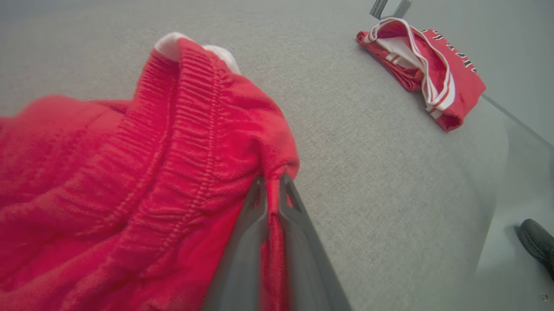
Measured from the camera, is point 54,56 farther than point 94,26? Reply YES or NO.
NO
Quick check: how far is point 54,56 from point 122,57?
Best guess: 5.3 cm.
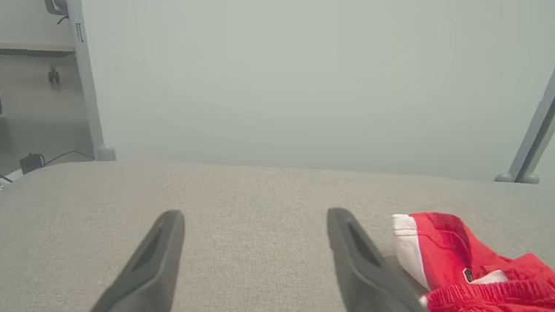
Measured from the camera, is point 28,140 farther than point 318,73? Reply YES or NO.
YES
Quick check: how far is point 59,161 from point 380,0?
Best guess: 118.7 cm.
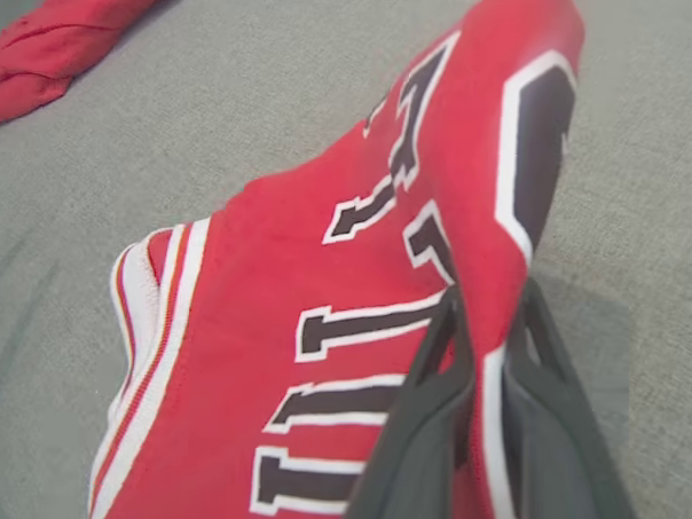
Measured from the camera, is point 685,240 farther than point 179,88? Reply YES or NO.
NO
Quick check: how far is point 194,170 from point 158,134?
Best guess: 5.6 cm.
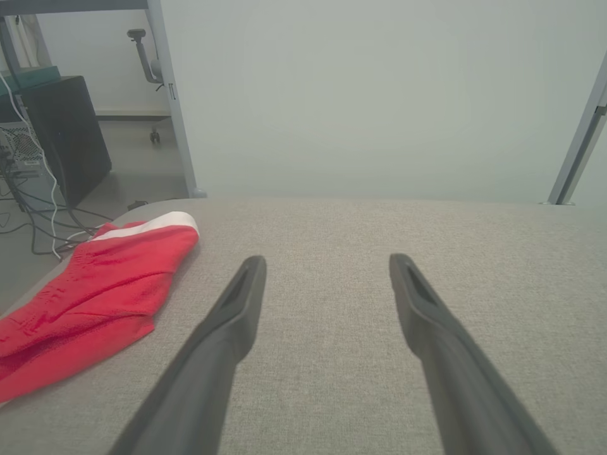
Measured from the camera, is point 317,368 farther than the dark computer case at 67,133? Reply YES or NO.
NO
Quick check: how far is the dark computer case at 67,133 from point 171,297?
Best guess: 143.8 cm.
